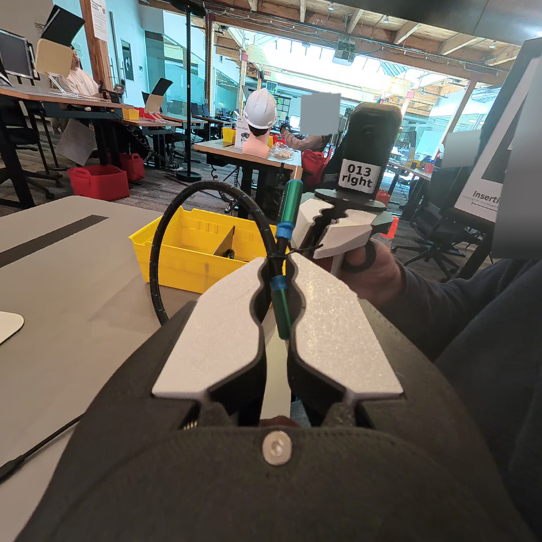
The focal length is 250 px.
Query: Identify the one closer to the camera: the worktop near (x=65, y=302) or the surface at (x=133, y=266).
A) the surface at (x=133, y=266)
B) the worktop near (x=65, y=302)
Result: B
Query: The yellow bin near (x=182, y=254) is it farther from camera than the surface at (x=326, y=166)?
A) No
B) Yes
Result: A
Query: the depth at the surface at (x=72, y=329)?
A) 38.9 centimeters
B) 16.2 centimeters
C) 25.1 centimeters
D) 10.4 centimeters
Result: A
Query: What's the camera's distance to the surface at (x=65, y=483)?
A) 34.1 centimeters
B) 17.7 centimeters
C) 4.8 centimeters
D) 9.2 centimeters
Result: C
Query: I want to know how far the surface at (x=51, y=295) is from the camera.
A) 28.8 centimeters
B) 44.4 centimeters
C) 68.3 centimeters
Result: B
